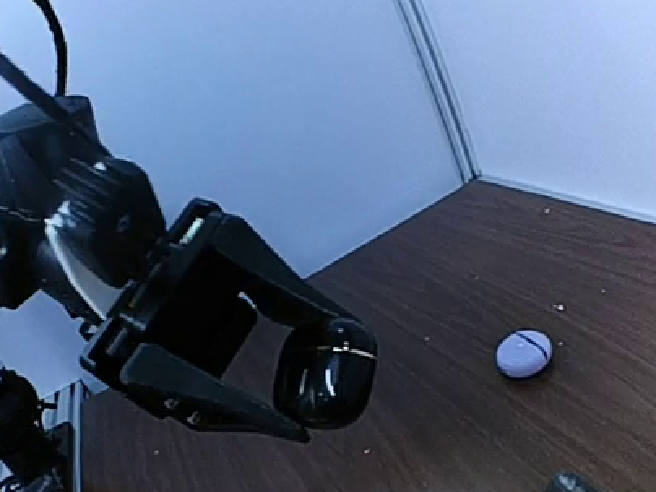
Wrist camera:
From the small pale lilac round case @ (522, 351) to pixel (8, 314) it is 68 centimetres.
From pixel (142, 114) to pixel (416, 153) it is 44 centimetres.
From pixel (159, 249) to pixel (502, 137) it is 69 centimetres.
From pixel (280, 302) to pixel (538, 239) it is 50 centimetres.
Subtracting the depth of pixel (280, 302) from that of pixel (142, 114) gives 48 centimetres.
